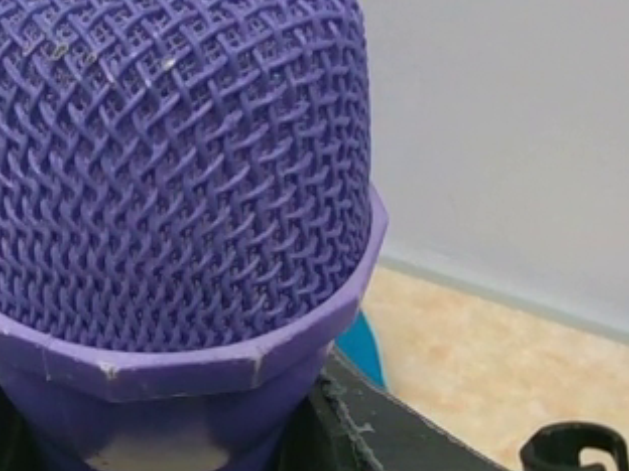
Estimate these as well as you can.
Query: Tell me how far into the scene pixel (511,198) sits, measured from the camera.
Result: 74.7 cm.
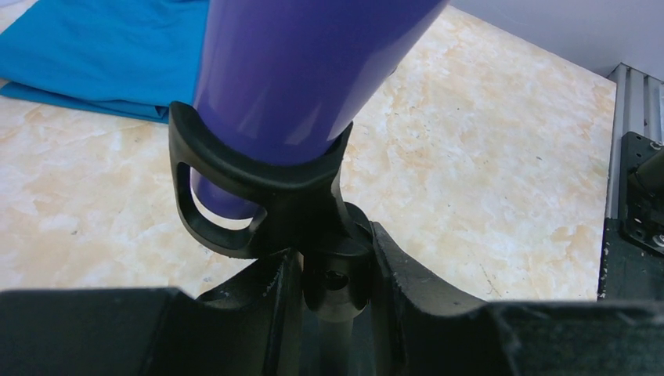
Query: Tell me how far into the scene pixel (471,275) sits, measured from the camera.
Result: 30.0 cm.
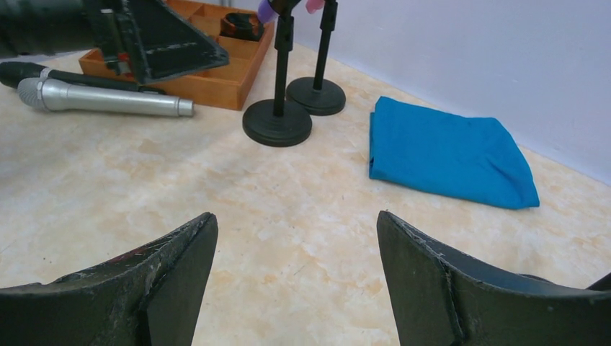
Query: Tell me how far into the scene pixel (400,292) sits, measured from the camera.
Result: 11.5 cm.
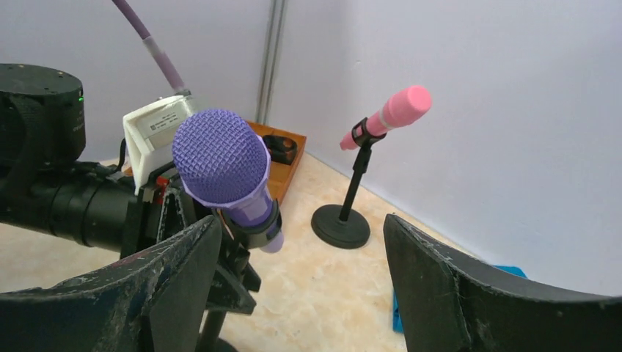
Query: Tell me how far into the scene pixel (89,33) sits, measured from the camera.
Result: 54.6 cm.
